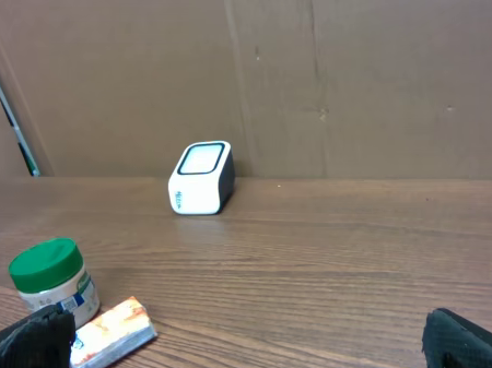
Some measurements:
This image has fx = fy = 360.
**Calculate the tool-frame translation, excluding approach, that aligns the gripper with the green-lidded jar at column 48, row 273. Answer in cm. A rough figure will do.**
20 cm to the left / 14 cm down.

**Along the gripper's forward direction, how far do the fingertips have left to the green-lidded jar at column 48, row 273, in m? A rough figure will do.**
Around 0.20 m.

